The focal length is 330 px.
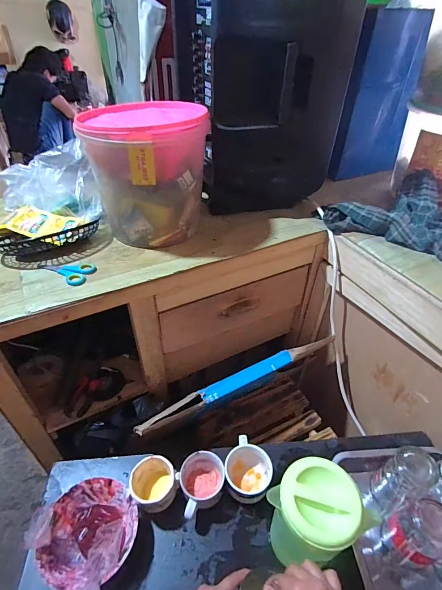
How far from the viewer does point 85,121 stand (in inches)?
25.68

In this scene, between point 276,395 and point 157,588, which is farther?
point 276,395

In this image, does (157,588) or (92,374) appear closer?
(157,588)

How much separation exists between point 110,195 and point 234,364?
604mm

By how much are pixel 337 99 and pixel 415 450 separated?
2.353 feet

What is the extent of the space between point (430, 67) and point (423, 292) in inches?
21.74

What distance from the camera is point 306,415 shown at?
88.4 centimetres

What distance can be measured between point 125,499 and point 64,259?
0.477m

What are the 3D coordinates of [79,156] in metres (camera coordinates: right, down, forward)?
(-0.314, -0.308, 0.733)

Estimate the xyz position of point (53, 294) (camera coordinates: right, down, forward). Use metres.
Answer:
(-0.307, -0.001, 0.605)

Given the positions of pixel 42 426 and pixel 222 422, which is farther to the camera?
pixel 222 422

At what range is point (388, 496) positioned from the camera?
24.51 inches

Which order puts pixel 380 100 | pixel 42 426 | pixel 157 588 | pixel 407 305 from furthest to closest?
pixel 380 100 → pixel 42 426 → pixel 407 305 → pixel 157 588

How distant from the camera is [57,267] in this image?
66.3 cm

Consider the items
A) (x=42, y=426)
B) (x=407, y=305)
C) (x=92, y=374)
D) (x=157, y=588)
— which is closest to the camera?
(x=157, y=588)

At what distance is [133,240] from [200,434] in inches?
19.89

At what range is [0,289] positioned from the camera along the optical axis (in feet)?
2.002

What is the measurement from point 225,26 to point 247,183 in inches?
11.84

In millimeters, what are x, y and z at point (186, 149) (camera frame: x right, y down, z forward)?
(-65, -275, 623)

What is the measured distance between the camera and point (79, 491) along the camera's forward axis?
1.943 feet

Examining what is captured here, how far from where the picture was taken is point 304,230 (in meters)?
0.796

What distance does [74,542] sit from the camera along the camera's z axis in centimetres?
55.5

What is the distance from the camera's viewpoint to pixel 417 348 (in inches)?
27.21
